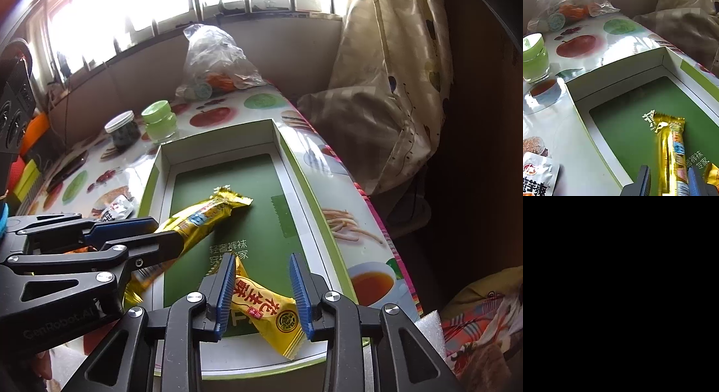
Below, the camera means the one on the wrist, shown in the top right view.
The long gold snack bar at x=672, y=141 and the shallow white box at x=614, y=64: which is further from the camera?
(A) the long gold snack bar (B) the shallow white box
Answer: (B)
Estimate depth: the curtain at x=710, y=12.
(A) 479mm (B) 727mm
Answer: (A)
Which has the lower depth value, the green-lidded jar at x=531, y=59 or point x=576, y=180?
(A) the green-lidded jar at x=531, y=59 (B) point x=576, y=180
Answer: (B)
